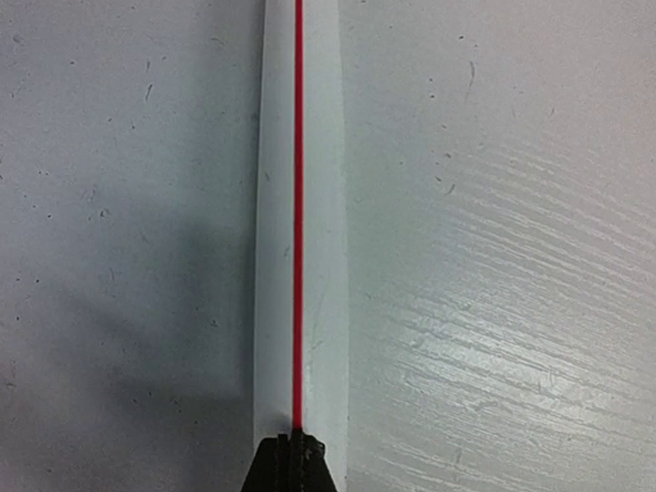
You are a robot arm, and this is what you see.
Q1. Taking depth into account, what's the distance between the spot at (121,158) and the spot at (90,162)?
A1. approx. 1.3 cm

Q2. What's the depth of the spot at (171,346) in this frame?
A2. approx. 12.7 cm

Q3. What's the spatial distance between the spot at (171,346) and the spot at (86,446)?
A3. approx. 4.9 cm

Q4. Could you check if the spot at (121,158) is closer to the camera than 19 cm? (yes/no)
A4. yes

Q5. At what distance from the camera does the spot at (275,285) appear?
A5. approx. 13.0 cm

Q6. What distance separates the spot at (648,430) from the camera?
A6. approx. 11.5 cm

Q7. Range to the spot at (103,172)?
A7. approx. 13.9 cm

